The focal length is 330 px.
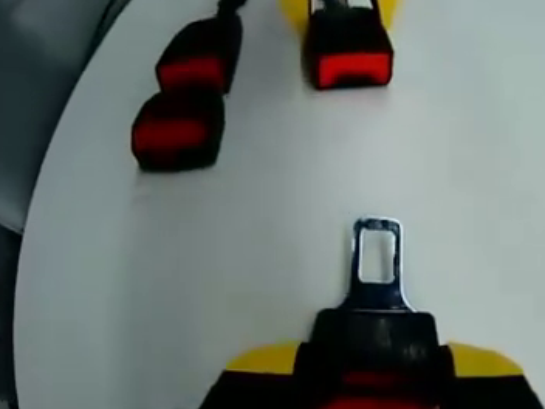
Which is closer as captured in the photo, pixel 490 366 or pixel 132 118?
pixel 490 366

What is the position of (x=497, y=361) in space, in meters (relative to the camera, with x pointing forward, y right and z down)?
(0.073, 0.064, 0.049)

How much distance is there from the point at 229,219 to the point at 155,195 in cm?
5.4

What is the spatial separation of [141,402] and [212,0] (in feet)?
1.16

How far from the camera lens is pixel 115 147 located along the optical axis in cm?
22.0

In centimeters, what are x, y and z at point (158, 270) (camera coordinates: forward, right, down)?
(17.1, -6.4, 3.5)

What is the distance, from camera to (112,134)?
0.23 m

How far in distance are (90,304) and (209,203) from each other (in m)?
0.10

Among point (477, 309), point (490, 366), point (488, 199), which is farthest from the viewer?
point (488, 199)

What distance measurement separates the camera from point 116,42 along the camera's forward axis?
299 mm

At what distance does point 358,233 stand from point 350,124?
2.85 inches

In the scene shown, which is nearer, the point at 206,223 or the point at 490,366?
the point at 490,366

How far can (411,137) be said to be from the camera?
182mm

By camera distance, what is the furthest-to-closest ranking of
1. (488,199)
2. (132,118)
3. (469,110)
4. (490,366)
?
(132,118), (469,110), (488,199), (490,366)

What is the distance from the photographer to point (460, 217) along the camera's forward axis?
0.504ft

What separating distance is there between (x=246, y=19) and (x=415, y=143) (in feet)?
0.65

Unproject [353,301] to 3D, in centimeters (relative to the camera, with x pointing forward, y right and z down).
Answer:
(13.9, 3.5, 4.4)

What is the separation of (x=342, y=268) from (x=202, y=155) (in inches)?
3.78

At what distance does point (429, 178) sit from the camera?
0.548 ft

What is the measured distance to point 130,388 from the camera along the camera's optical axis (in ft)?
0.47

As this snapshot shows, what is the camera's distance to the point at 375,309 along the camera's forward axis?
13.5cm

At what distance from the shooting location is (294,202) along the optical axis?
0.17 metres

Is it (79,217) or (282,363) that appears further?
(79,217)
